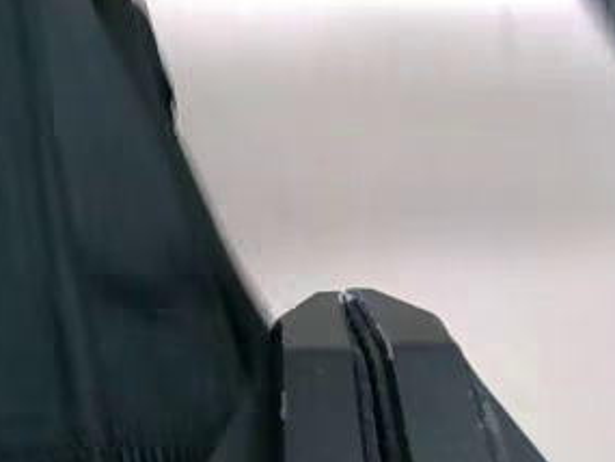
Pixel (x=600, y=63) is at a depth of 0.264 m.
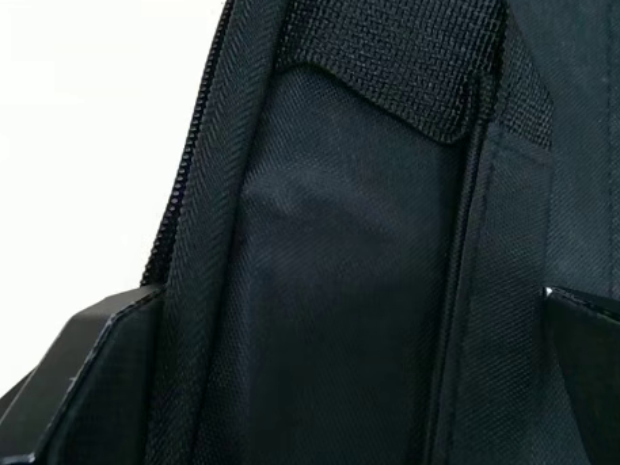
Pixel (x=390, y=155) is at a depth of 0.104 m.
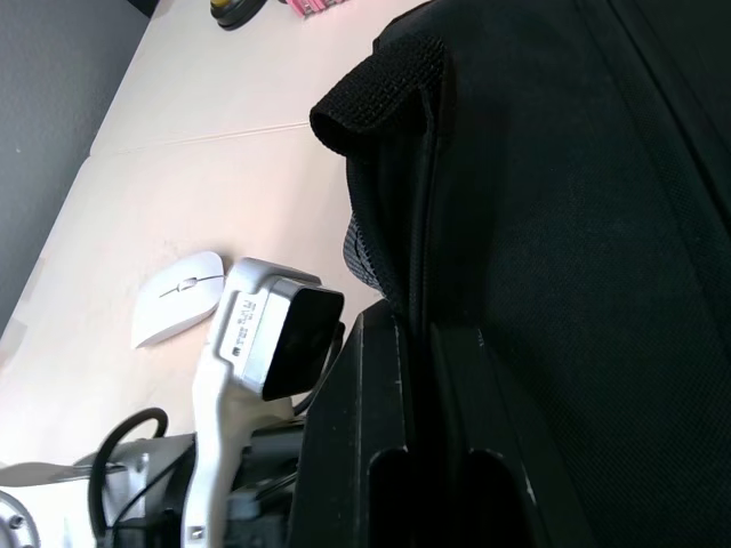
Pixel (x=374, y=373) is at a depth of 0.068 m.
